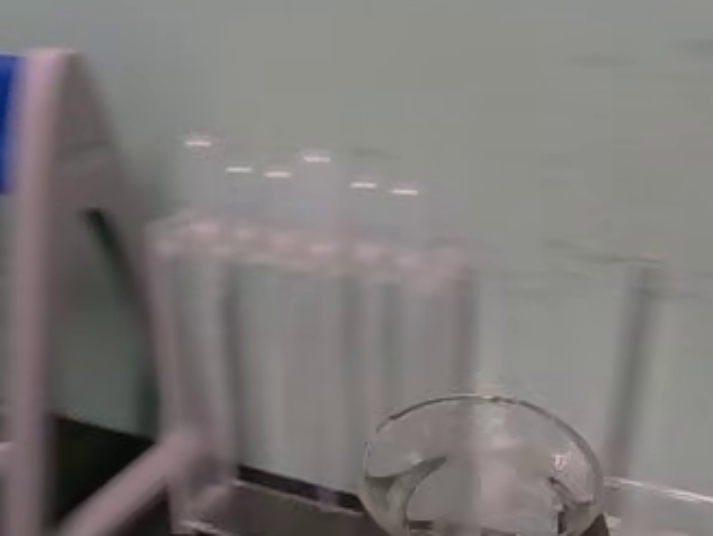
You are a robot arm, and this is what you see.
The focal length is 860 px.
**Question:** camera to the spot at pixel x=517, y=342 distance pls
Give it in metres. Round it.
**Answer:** ~0.45 metres.

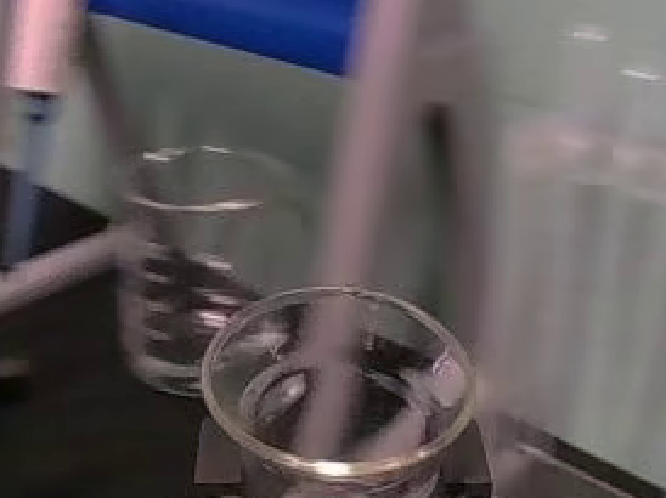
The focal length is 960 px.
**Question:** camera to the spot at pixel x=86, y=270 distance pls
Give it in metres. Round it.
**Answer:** ~0.64 metres.

